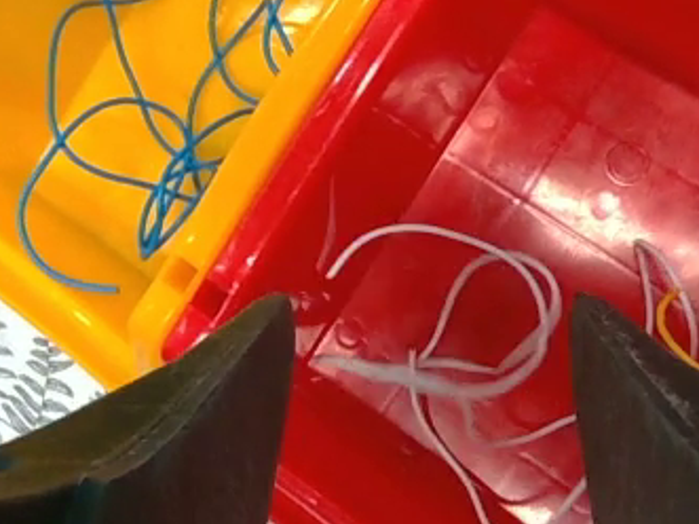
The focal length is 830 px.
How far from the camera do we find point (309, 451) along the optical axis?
236 mm

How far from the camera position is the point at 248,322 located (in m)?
0.13

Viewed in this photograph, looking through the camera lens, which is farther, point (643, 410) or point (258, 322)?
point (258, 322)

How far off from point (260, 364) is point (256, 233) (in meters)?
0.07

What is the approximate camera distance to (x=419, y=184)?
25.1cm

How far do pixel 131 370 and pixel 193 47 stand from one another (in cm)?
11.0

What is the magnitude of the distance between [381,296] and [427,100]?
6.9 centimetres

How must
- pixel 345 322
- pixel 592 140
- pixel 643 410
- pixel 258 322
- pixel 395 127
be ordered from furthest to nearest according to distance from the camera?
pixel 345 322
pixel 592 140
pixel 395 127
pixel 258 322
pixel 643 410

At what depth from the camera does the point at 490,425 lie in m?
0.25

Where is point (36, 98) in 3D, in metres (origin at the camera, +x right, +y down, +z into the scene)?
(-0.099, -0.053, 0.273)

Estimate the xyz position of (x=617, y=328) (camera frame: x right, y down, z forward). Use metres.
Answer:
(0.040, 0.010, 0.120)

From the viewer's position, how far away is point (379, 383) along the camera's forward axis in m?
0.26

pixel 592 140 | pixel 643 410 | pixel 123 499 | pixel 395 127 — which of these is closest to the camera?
pixel 123 499

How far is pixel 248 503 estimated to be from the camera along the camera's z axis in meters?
0.12

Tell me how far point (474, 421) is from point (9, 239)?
146 millimetres

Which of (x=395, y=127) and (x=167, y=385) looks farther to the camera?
(x=395, y=127)

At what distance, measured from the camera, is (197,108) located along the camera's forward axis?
10.90 inches

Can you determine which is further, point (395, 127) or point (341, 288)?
point (341, 288)

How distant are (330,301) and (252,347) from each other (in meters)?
0.13

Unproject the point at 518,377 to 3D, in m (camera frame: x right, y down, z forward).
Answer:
(0.050, 0.034, 0.244)

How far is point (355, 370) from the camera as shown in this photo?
25.9 centimetres

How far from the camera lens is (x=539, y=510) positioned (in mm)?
241

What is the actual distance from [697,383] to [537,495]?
0.508ft
